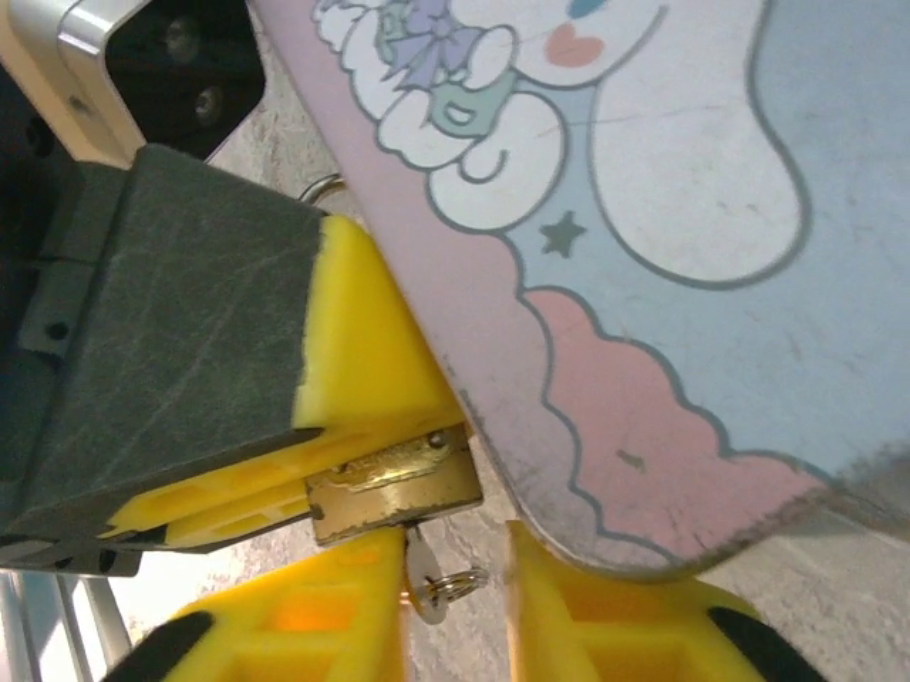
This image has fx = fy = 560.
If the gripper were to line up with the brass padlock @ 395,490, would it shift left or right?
Left
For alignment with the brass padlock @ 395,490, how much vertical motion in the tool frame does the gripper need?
0.6 in up
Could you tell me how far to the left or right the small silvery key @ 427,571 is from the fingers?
0.2 in to the left
